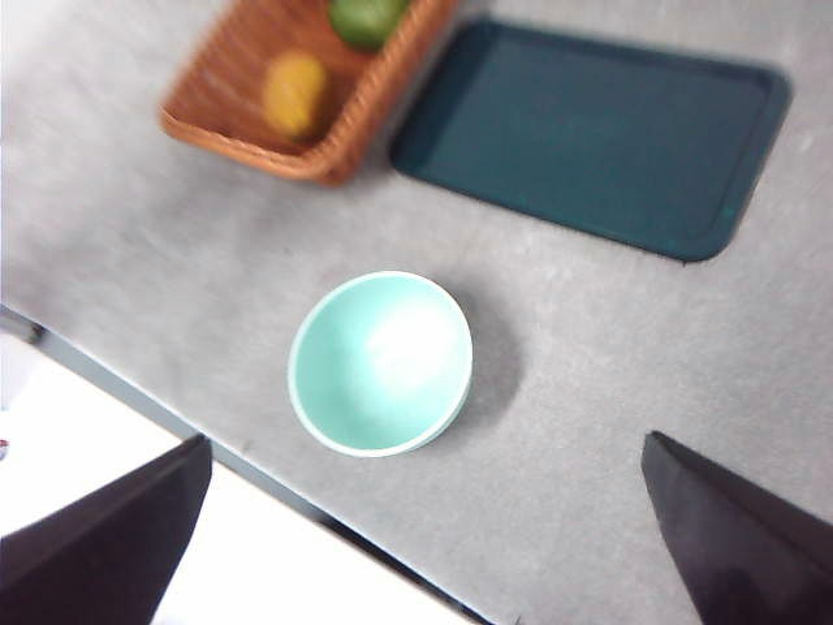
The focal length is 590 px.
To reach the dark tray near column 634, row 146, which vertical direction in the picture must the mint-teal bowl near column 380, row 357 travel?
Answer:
up
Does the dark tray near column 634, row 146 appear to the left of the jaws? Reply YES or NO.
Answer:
NO
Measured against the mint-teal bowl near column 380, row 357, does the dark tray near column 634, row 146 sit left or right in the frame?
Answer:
right
